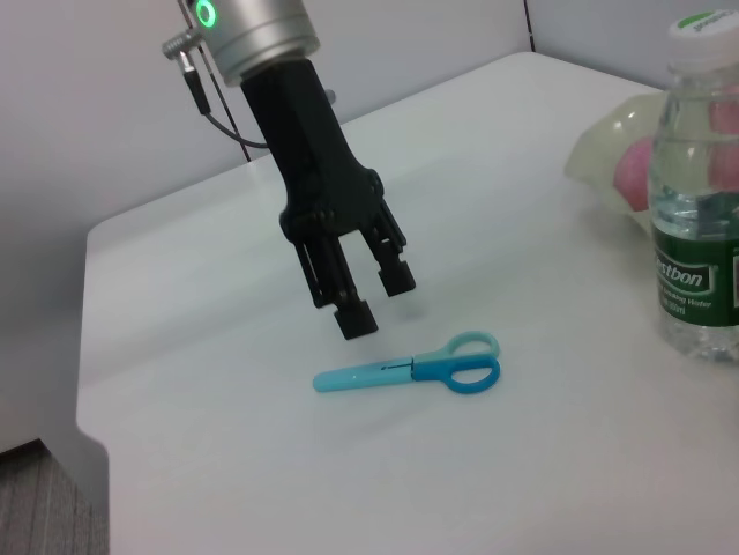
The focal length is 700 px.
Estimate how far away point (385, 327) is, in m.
0.49
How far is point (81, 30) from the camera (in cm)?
71.8
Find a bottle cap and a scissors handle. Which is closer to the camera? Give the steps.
Bottle cap: at (704, 39), depth ≈ 30.0 cm
Scissors handle: at (440, 364), depth ≈ 43.5 cm
Comparison: 30.0 < 43.5
Closer to the camera: bottle cap
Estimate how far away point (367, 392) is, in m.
0.44
